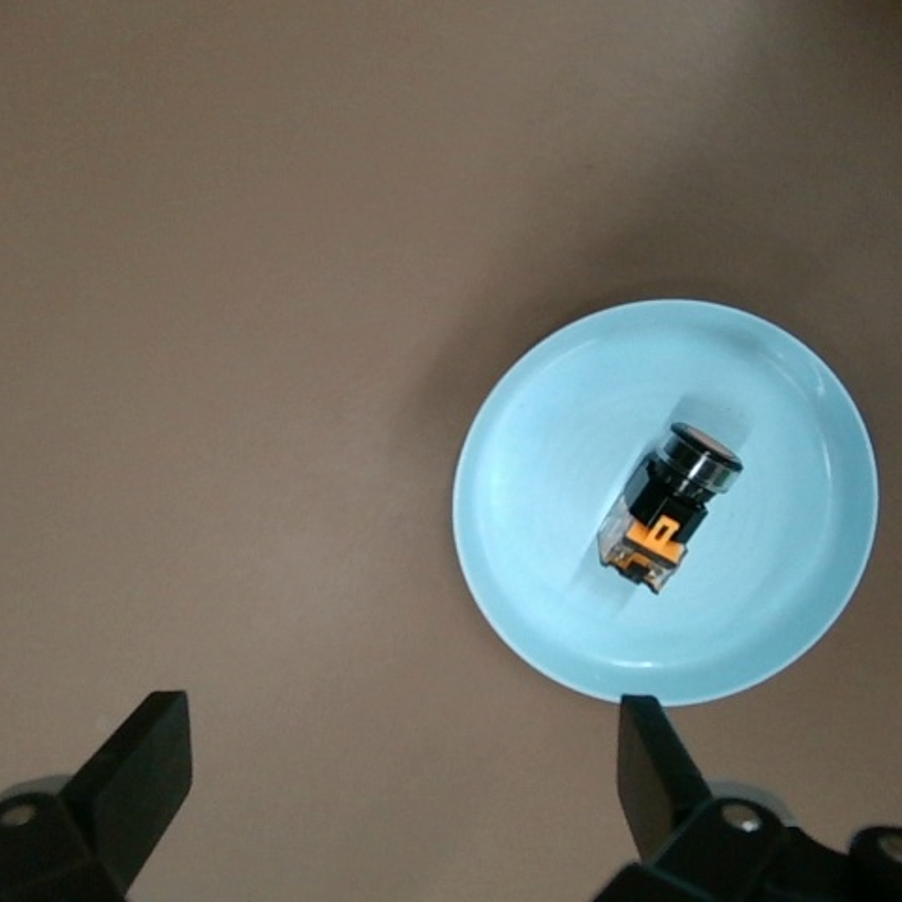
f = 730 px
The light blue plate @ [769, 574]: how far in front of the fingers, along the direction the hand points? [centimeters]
Approx. 17.4 cm.

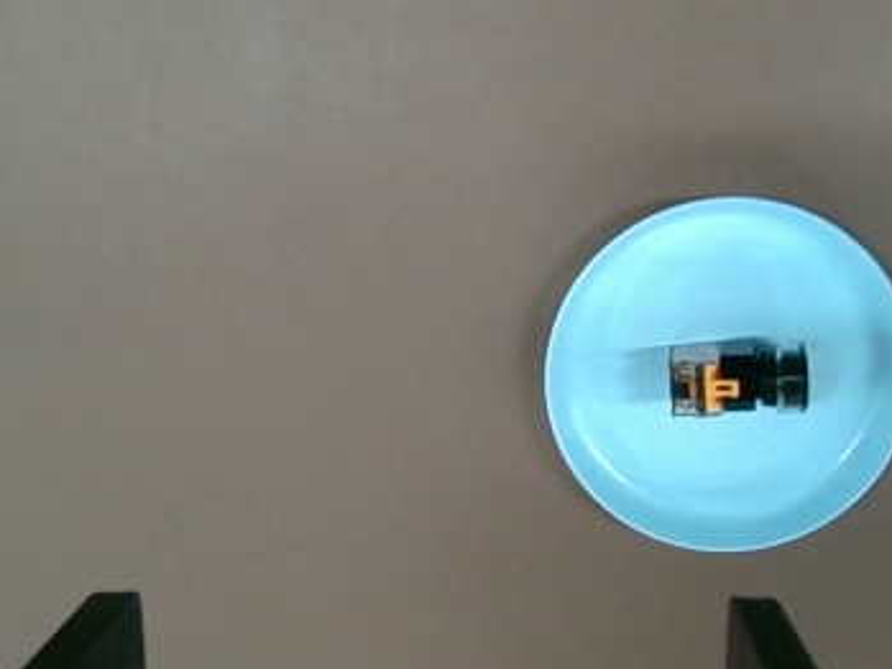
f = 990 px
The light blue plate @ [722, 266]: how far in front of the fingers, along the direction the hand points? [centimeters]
Approx. 34.6 cm.

